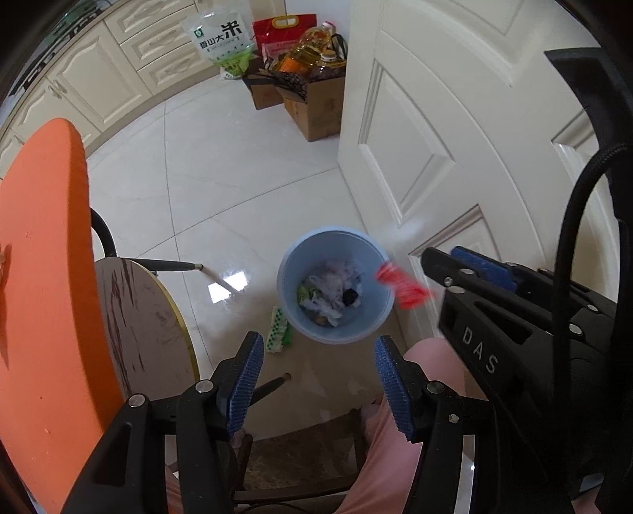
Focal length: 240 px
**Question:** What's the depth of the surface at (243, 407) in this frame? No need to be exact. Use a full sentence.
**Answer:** From where the picture was taken, the surface at (243, 407) is about 0.08m away.

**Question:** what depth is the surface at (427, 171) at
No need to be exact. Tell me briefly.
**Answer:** Measured from the camera, the surface at (427, 171) is 0.34m away.

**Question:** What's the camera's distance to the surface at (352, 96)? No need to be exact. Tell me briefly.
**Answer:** The surface at (352, 96) appears at a camera distance of 0.48m.

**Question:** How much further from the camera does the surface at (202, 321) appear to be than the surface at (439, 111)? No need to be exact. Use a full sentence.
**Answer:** The distance from the camera to the surface at (202, 321) exceeds that to the surface at (439, 111) by 0.54m.

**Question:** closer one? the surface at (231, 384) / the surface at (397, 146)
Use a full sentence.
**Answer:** Measured from the camera, the closer of the surface at (231, 384) and the surface at (397, 146) is the surface at (231, 384).

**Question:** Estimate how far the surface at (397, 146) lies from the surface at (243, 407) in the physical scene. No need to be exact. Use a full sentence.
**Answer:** The vector from the surface at (243, 407) to the surface at (397, 146) has a length of 0.48m.

